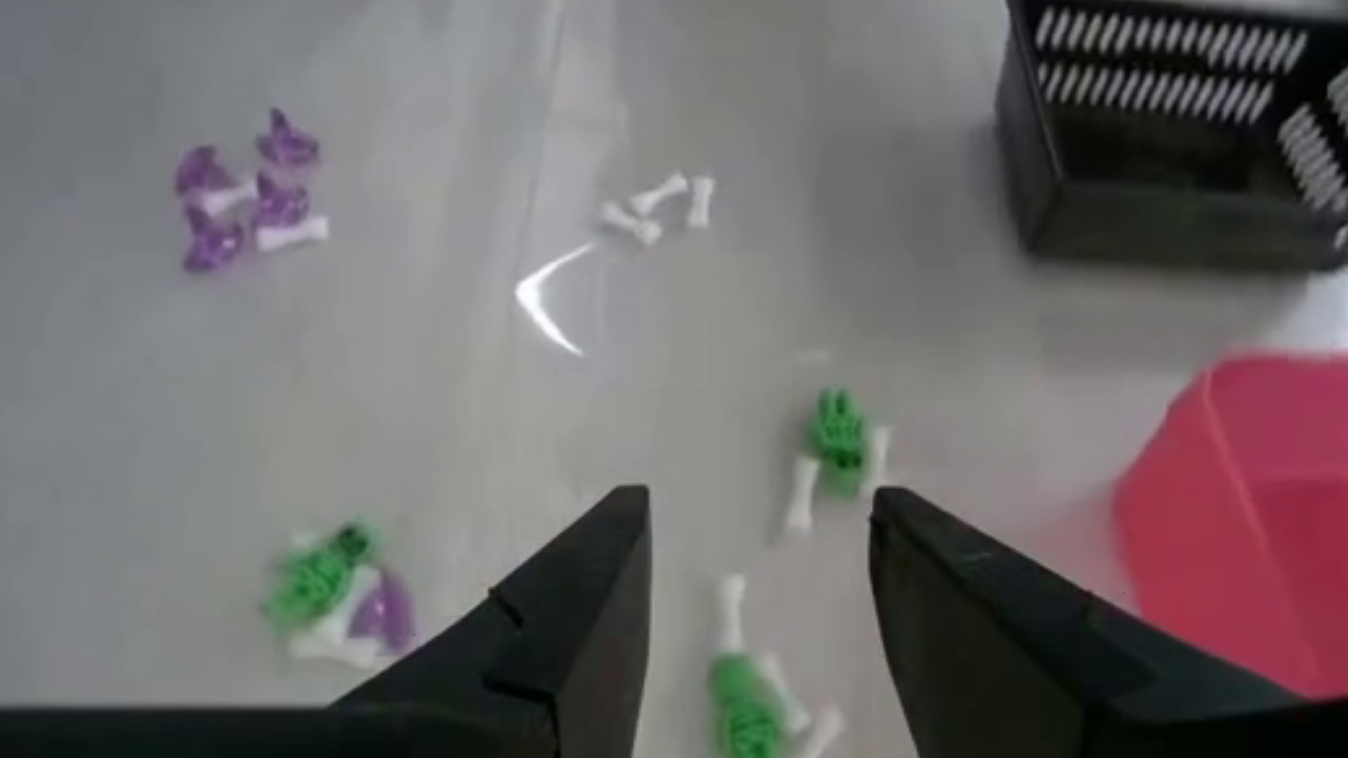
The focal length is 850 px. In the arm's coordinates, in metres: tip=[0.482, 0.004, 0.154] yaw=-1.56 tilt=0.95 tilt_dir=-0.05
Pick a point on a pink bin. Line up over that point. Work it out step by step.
Pink bin: pixel (1325, 491)
Spot straight below the gripper: (699, 756)
Gap right in the image ≈ 0.217 m
Gap up in the image ≈ 0.088 m
Image right, in the arm's axes = (cos(yaw), sin(yaw)) = (cos(-1.56), sin(-1.56)) = (0.011, -1.000)
Image up, in the arm's axes = (-sin(yaw), cos(yaw)) = (1.000, 0.011)
Move = gap right · image right + gap up · image up = 0.217 · (0.011, -1.000) + 0.088 · (1.000, 0.011) = (0.090, -0.216) m
New position = tip + move = (0.482, 0.004) + (0.090, -0.216) = (0.572, -0.212) m
Length of the move = √(0.090² + (-0.216)²) = 0.234 m
Lined up already (within 0.02 m)? 0.234 ≥ 0.02, so no
